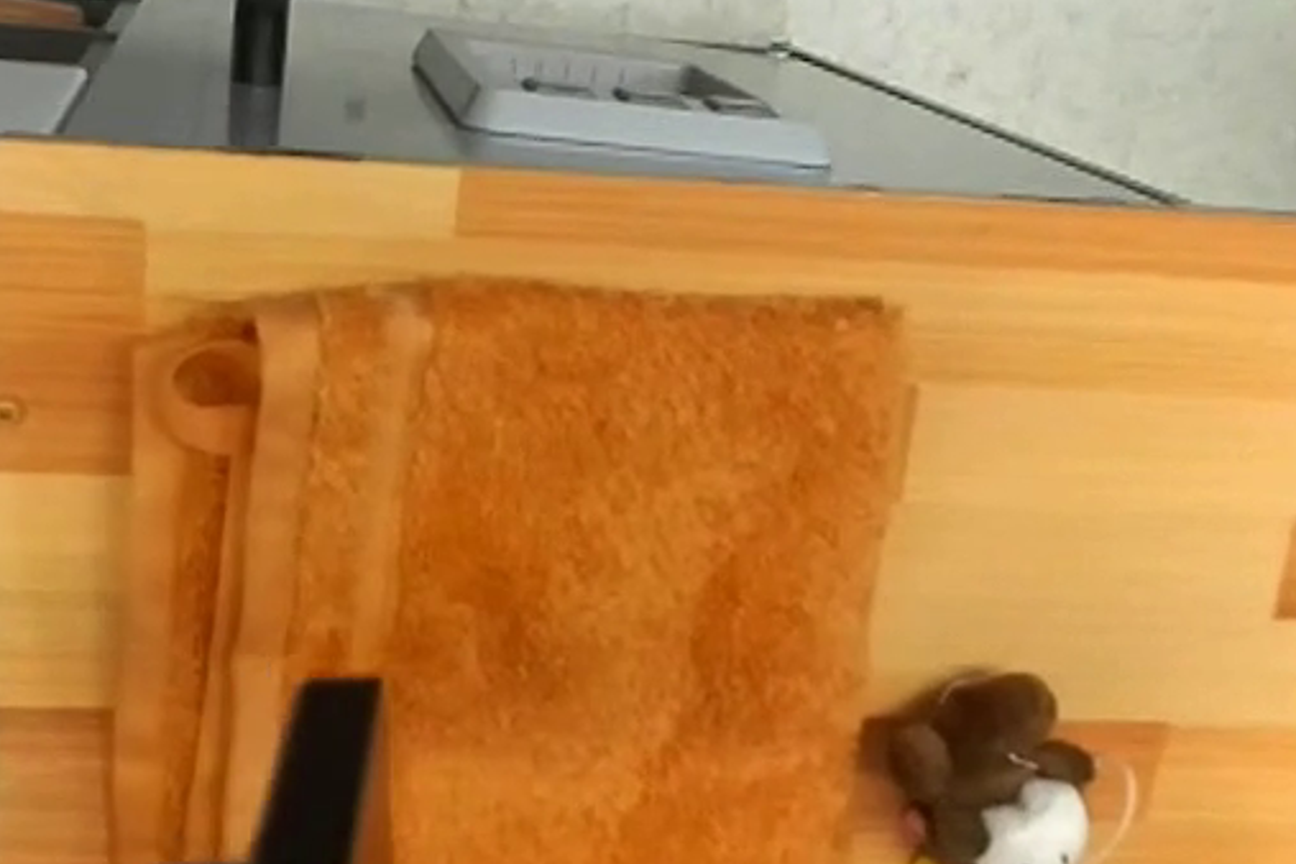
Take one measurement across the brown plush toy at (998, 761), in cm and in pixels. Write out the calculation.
Real span ≈ 4.3 cm
Endpoints: (911, 816), (1054, 727)
Span in pixels = √((1054 - 911)² + (816 - 727)²) = 168 px
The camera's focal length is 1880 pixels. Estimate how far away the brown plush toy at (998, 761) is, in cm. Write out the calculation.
Depth = focal length · real span / span in pixels = 1880 · 4.3 / 168 = 48.1 cm
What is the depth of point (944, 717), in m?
0.486
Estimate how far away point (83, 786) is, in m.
0.461
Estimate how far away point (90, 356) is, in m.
0.432
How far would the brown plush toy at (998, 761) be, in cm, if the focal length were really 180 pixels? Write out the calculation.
Depth = focal length · real span / span in pixels = 180 · 4.3 / 168 = 4.6 cm
